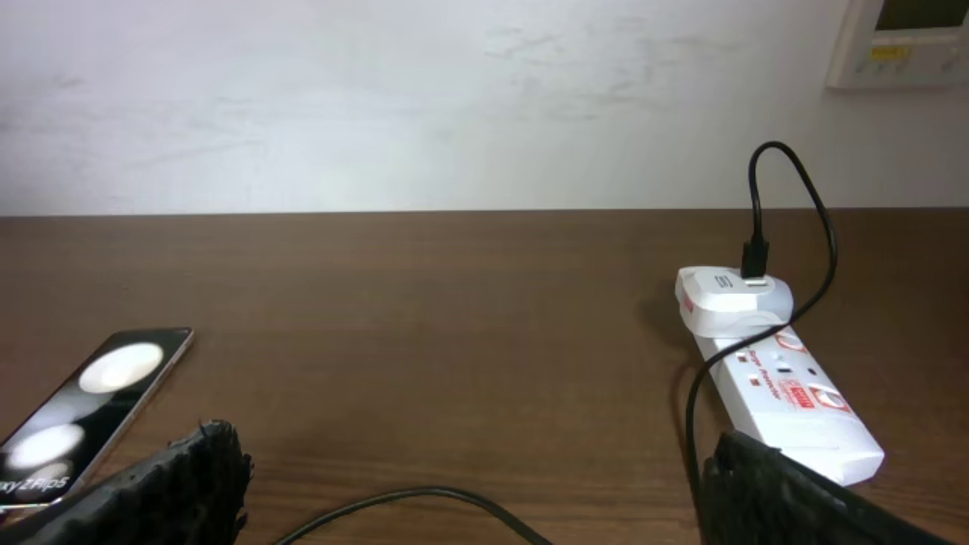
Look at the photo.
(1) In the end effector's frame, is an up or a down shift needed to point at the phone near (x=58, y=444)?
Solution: It's down in the gripper's frame.
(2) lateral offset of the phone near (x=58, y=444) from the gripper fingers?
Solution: Roughly 10.7 in to the left.
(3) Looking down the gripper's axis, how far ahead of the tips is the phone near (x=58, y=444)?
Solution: About 6.5 in, forward only.
